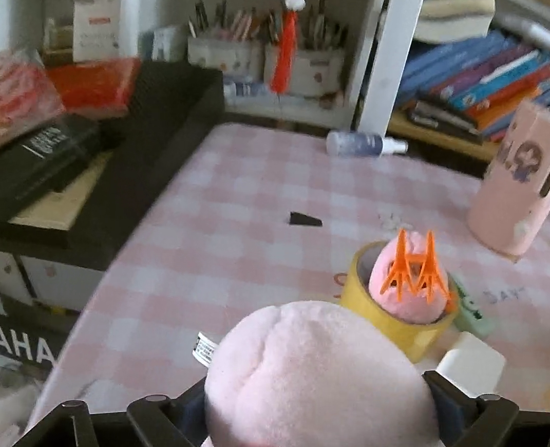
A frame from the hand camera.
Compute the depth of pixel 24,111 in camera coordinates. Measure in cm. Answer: It's about 40.6 cm away.
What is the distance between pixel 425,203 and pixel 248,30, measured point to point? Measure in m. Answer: I'd say 0.441 m.
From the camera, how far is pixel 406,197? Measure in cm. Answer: 43.9 cm from the camera.
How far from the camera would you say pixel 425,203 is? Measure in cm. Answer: 43.3 cm, roughly.
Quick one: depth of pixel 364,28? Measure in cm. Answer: Depth: 52.9 cm.
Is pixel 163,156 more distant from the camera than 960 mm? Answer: No
